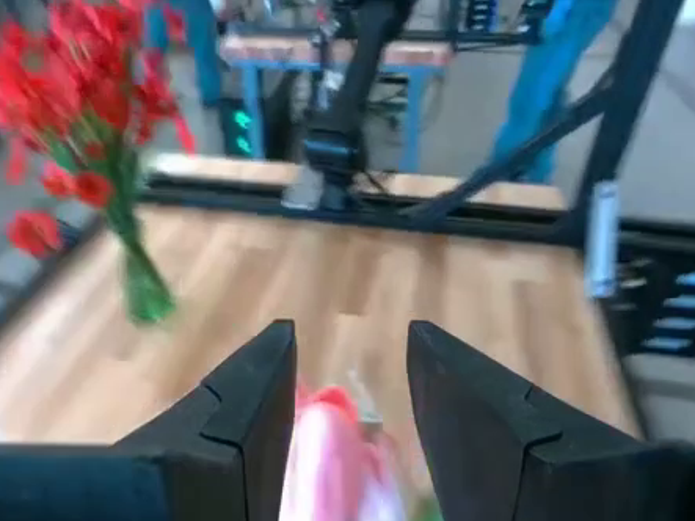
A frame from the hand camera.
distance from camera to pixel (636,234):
79.0 centimeters
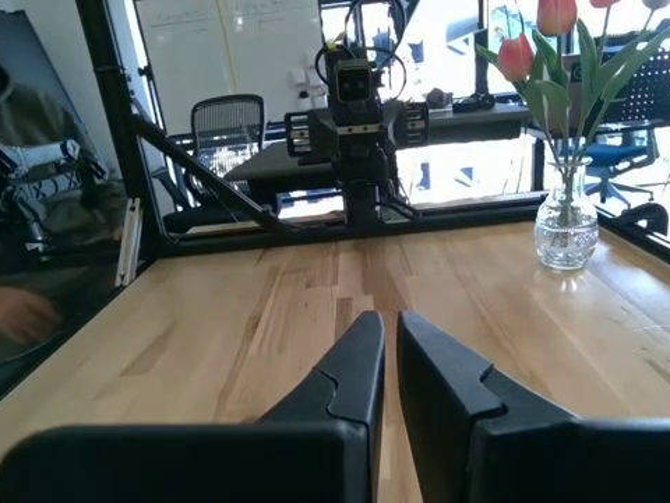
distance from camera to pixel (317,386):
6.8 centimeters
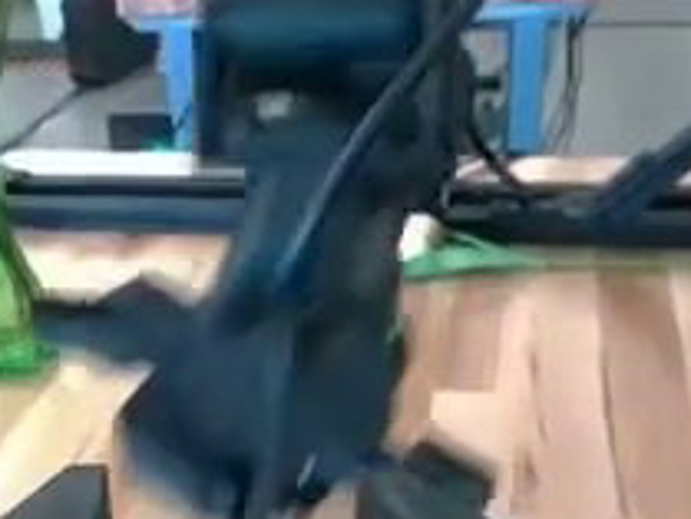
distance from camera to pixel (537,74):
192.0 centimeters
